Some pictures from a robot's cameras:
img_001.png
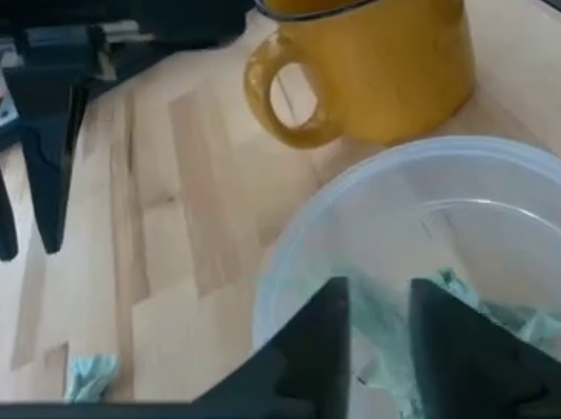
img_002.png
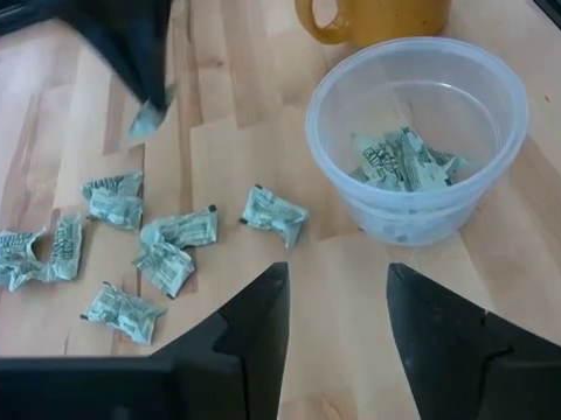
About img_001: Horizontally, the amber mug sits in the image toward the right.
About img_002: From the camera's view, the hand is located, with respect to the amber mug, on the left.
